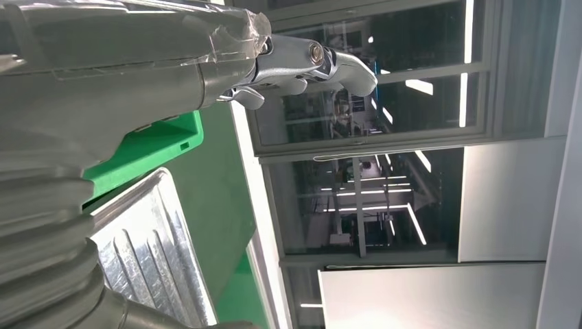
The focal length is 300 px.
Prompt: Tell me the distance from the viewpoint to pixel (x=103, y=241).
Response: Looks like 28.3 cm.

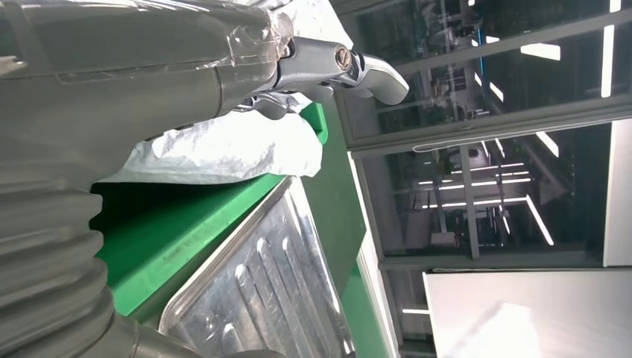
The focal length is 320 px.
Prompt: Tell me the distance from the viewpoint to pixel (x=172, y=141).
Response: Looks like 19.7 cm.

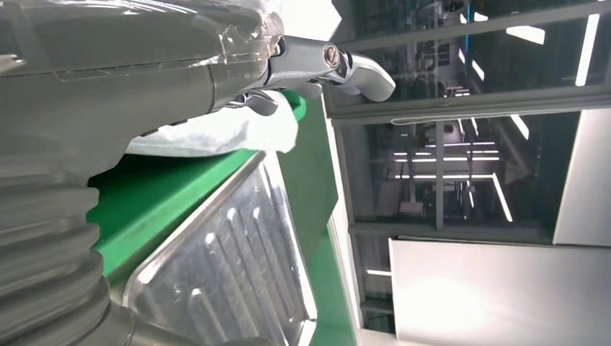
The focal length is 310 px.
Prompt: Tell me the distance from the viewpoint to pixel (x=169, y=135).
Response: Looks like 20.3 cm.

